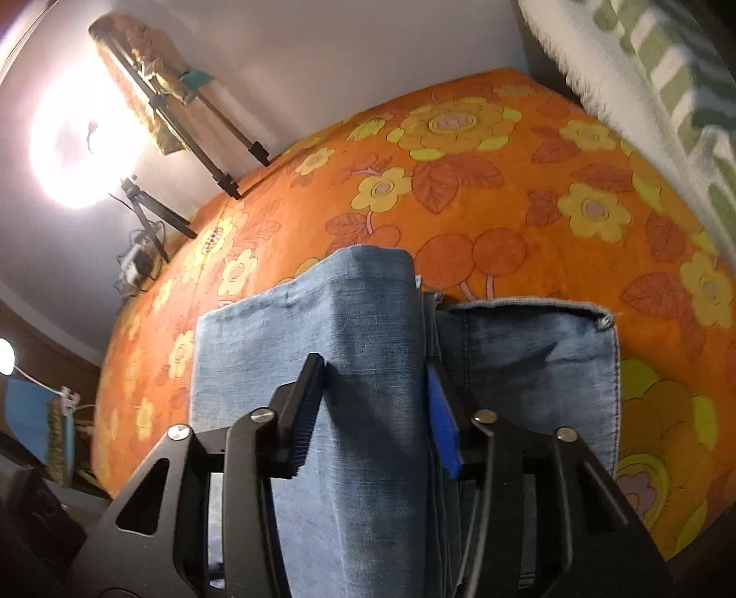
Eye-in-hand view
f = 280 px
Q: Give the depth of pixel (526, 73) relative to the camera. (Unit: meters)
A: Around 0.357 m.
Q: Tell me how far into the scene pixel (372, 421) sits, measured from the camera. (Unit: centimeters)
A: Around 10.3 cm.
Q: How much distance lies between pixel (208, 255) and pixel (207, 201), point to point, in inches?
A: Around 9.8 in.
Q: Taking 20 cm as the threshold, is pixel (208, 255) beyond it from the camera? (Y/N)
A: Y.
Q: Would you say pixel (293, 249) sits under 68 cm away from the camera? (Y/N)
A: Y.
